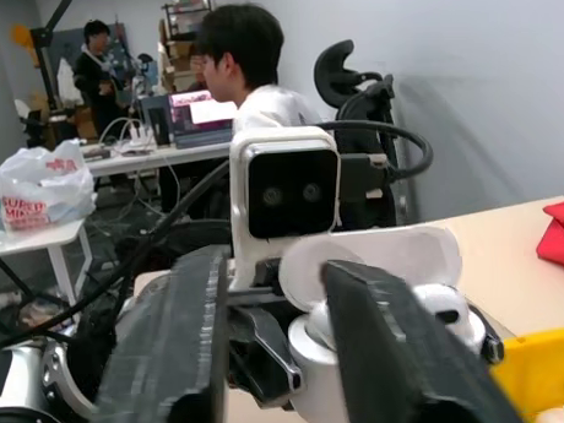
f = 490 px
1. The spot at column 222, row 267 is how far from the camera? Reply in plain English.
Maybe 3.3 in.
2. How far from the spot at column 372, row 248 is the spot at column 293, row 271? Reply in plain English.
It comes to 1.3 in.
3. So which is further, the spot at column 372, row 248 or the spot at column 233, row 52? Reply in plain English.
The farther one is the spot at column 233, row 52.
4. What's the 3D distance the spot at column 397, row 258 to the spot at column 222, row 267? Reply in plain English.
4.9 in or so.
5. the spot at column 293, row 271 further than 4 in from cam
(Y/N)
Y
6. Tell me: the spot at column 397, row 258 or the spot at column 55, row 346, which is nearer the camera? Reply in plain English.
The spot at column 397, row 258 is nearer.
7. What distance is the spot at column 260, row 264 from the camera at? Reply in plain English.
Around 8.2 in.
